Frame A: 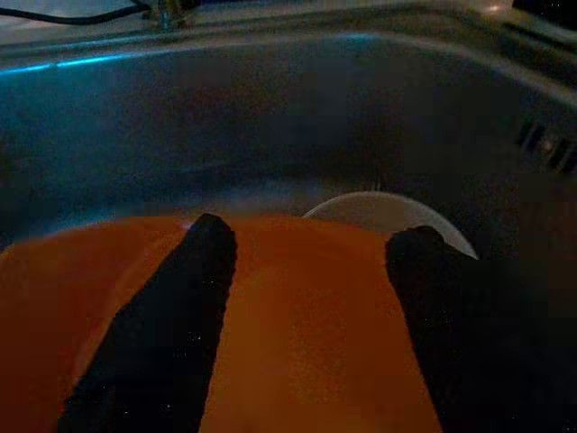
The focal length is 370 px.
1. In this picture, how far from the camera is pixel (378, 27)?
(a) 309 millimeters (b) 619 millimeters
(a)
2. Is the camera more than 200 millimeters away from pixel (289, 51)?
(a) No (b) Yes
(b)
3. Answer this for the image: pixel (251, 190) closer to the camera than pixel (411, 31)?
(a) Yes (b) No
(b)
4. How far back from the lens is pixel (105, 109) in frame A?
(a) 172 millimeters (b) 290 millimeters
(b)
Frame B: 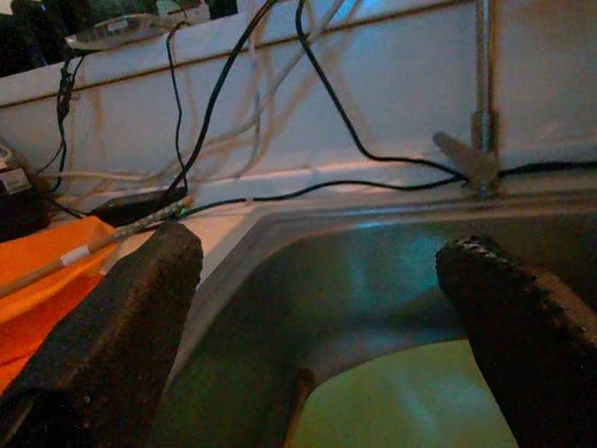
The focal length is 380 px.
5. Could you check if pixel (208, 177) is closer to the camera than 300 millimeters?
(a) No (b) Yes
(a)
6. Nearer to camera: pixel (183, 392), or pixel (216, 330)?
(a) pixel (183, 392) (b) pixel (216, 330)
(a)
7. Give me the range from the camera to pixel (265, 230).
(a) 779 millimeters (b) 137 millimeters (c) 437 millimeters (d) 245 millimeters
(c)
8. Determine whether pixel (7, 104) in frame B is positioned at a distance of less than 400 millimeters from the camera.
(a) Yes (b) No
(b)
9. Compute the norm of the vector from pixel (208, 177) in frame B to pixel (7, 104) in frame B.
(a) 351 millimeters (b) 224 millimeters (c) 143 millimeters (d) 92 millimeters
(a)
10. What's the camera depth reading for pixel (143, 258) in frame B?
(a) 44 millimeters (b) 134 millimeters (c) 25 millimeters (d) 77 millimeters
(d)
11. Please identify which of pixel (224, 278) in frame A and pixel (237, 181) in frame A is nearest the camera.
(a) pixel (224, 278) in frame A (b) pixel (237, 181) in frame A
(a)
